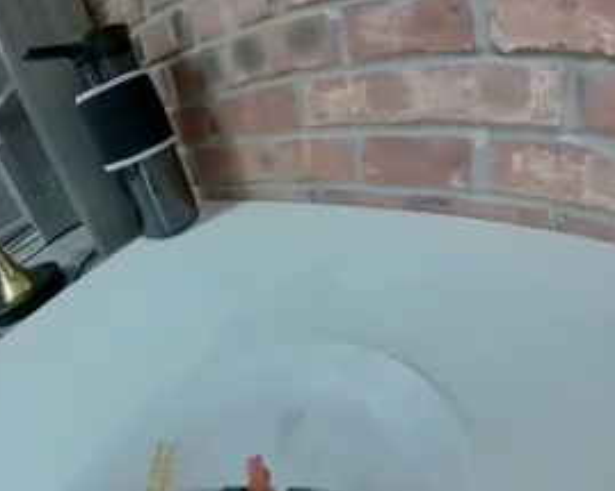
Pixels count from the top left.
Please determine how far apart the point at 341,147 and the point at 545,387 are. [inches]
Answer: Approximately 10.8 inches.
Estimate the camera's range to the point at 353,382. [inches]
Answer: Approximately 6.5 inches.
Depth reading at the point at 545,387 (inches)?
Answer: Approximately 6.0 inches.
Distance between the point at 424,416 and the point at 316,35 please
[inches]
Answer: Approximately 12.5 inches.
